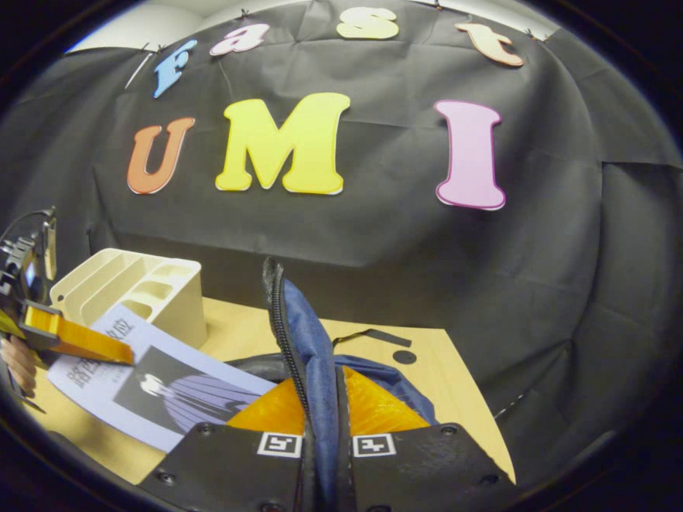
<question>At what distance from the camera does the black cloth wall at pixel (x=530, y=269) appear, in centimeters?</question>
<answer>50.7 centimeters</answer>
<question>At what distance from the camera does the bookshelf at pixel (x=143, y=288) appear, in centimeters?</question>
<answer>37.1 centimeters</answer>
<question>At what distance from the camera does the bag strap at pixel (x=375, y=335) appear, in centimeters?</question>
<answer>59.3 centimeters</answer>
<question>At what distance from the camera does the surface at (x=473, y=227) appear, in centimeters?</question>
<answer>51.4 centimeters</answer>
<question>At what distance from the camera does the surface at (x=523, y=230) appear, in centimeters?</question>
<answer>49.7 centimeters</answer>
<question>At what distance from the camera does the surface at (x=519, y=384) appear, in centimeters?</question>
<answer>54.0 centimeters</answer>
